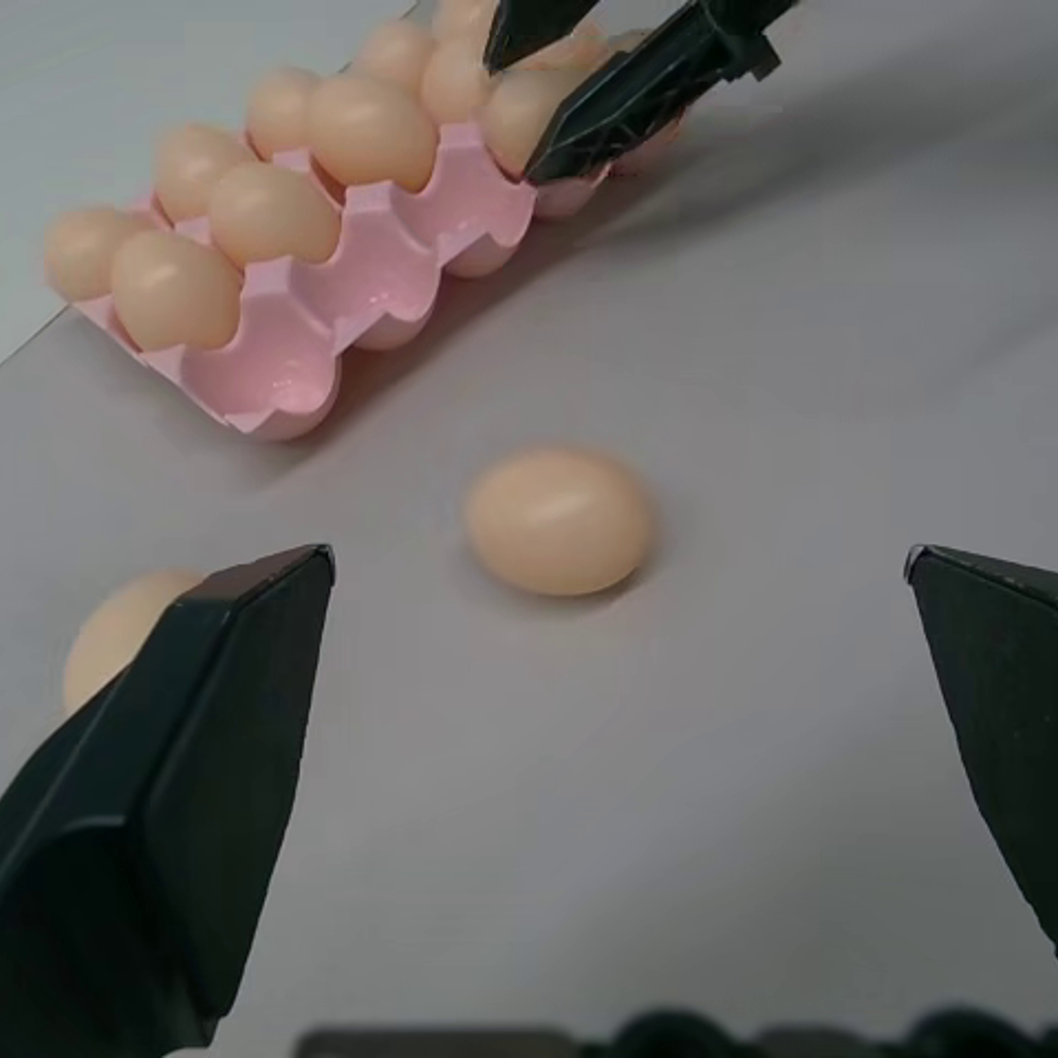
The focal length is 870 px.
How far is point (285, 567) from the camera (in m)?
0.089
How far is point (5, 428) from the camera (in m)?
0.308
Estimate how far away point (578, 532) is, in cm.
21.6
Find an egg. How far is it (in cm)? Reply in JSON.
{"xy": [560, 519], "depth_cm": 21.5}
